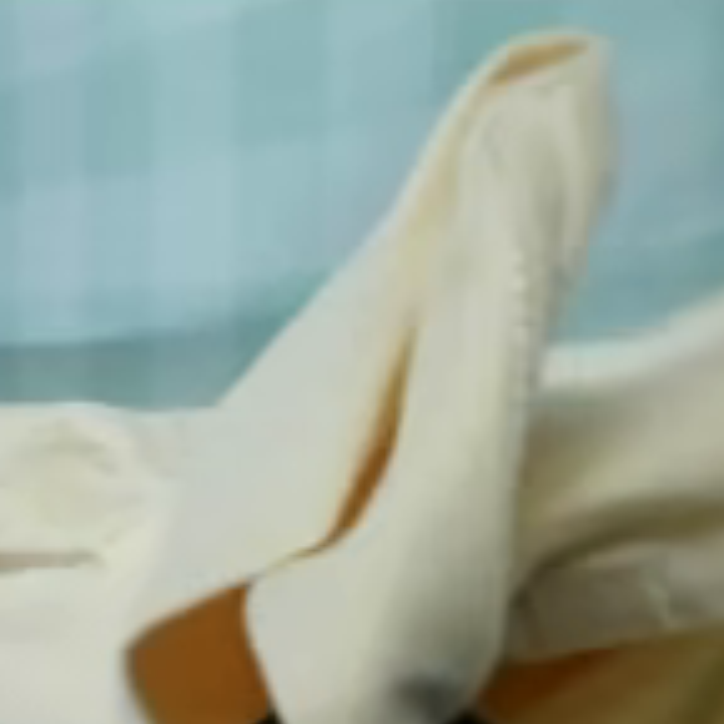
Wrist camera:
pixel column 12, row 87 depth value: 0.46 meters
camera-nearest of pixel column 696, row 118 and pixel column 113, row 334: pixel column 696, row 118
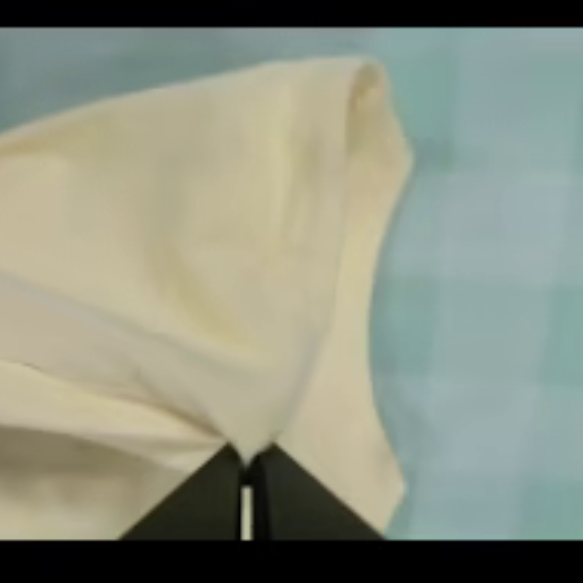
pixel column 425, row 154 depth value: 0.25 meters
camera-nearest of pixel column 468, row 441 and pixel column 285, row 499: pixel column 285, row 499
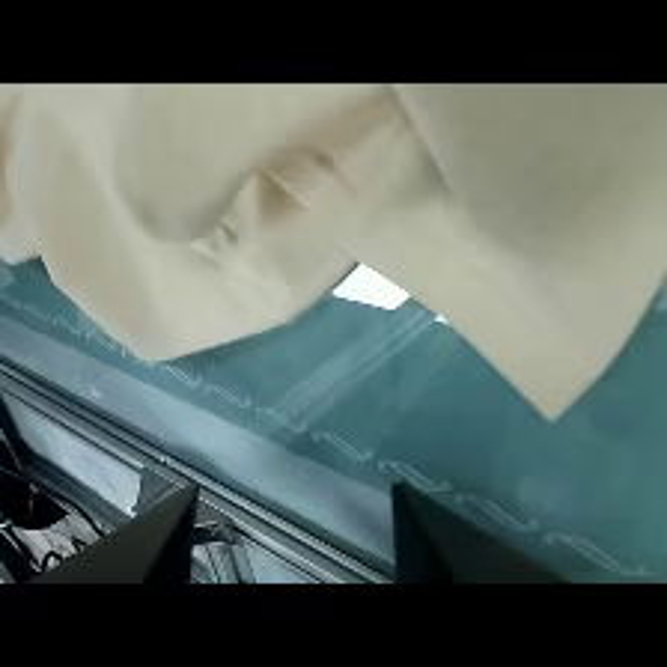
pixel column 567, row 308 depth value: 0.18 meters
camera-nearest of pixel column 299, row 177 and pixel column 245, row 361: pixel column 299, row 177
